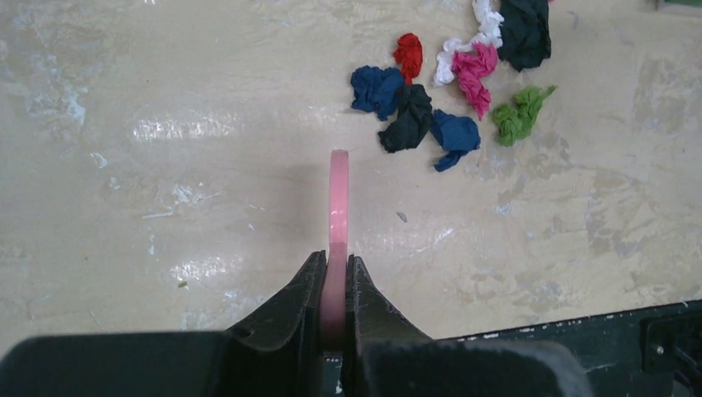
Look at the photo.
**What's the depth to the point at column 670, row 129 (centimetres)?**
40.8 centimetres

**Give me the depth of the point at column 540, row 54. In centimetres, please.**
34.6 centimetres

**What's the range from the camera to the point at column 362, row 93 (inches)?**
12.6 inches

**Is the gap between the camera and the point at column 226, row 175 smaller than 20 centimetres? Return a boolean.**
False

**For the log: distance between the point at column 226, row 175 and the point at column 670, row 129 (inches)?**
19.4 inches

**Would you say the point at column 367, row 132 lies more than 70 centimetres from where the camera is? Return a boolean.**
False

